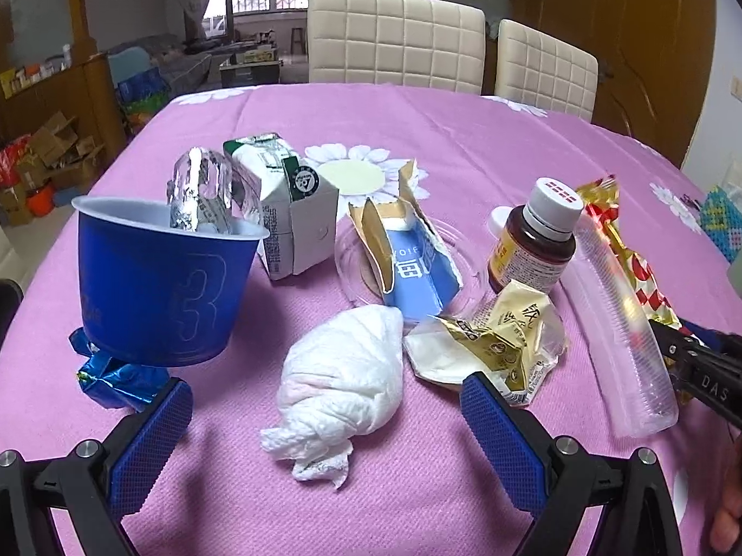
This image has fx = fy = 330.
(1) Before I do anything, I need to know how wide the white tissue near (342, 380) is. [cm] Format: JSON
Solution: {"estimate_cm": 4.3}
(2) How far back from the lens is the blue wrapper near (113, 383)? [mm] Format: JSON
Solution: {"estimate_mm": 97}
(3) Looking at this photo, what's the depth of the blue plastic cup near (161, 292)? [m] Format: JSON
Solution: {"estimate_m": 0.098}
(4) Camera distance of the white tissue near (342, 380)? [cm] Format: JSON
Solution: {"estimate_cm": 11.1}
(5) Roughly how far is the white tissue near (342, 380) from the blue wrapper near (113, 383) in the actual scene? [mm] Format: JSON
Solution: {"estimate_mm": 82}
